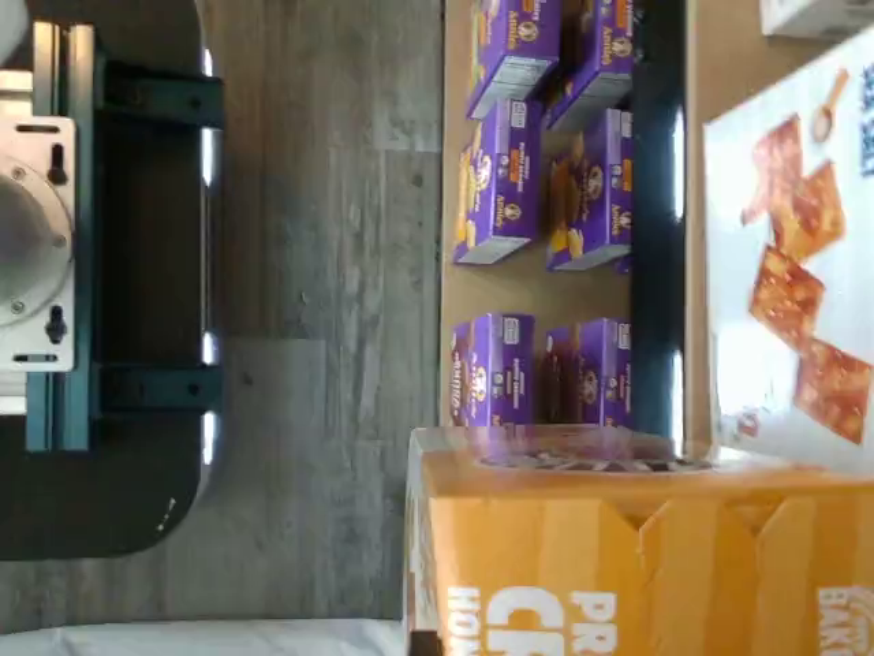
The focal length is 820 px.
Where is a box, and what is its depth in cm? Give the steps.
Pixel: (590, 181)
Edge pixels: (589, 126), (589, 267)
Apparent size = 267 - 126 = 141 px
Actual size: about 15.3 cm
Depth = focal length * actual size / apparent size = 820 * 15.3 / 141 = 89.0 cm
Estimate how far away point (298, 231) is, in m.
1.048
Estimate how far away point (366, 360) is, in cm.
105.4
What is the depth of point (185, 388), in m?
0.671
